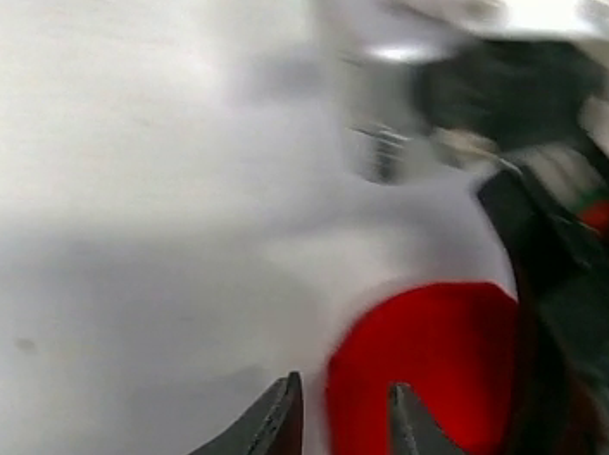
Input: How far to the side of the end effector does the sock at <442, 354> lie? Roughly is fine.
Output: 27 mm right, roughly.
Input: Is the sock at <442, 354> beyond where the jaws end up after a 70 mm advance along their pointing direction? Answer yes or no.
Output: no
